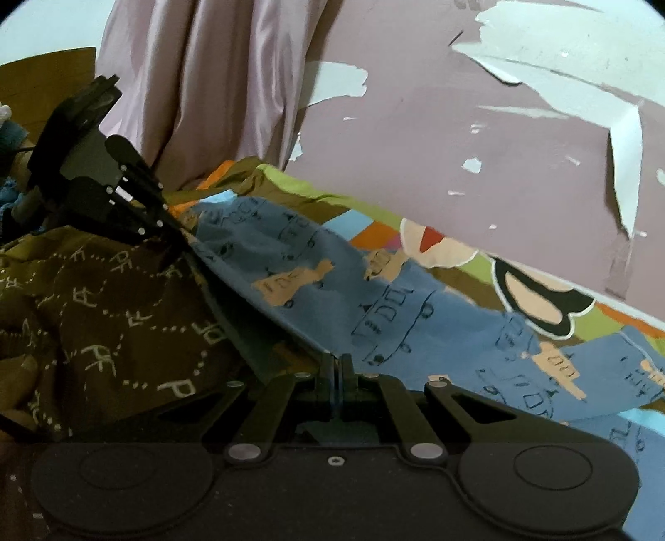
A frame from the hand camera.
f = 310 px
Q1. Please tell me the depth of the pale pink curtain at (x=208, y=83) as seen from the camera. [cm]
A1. Close to 46.2 centimetres.

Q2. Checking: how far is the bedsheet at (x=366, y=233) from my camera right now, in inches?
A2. Maybe 15.8 inches.

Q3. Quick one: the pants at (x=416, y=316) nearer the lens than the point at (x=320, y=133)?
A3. yes

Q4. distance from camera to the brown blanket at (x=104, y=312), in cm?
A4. Estimated at 22.0 centimetres.

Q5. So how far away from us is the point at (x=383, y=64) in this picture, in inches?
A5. Approximately 16.4 inches.

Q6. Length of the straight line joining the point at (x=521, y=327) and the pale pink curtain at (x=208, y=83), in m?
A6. 0.631 metres or so.

